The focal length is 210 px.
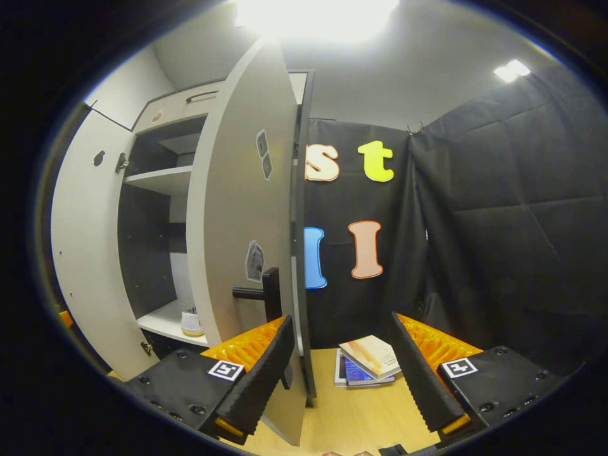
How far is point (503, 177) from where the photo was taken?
1.349 feet

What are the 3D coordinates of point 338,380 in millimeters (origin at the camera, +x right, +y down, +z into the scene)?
(87, 597, 500)

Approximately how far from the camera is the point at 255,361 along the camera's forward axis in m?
0.08

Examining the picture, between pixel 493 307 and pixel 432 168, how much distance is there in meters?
0.78

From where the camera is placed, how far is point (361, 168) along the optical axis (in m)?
0.98

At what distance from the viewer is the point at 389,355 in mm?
544

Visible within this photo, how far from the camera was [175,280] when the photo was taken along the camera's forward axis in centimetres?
62.2

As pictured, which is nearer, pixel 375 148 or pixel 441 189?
pixel 441 189

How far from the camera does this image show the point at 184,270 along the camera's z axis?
0.63 meters

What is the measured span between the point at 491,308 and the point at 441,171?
72.3 centimetres

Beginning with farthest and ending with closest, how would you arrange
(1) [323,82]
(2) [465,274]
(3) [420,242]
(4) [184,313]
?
(1) [323,82], (3) [420,242], (2) [465,274], (4) [184,313]

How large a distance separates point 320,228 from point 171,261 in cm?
64.7

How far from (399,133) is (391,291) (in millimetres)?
1075

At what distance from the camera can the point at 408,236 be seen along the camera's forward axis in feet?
3.08

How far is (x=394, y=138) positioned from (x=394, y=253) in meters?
0.79

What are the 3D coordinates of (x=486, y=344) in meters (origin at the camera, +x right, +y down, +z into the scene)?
(0.672, 0.521, 0.398)

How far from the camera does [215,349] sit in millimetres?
90

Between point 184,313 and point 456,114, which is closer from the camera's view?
point 184,313

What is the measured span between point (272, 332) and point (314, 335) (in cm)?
86.1

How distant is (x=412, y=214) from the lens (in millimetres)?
953

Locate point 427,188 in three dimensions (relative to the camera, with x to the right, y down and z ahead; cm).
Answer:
(61.3, -23.4, 86.2)

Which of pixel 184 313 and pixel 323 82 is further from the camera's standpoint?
pixel 323 82

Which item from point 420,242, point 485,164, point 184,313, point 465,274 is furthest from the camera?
point 420,242
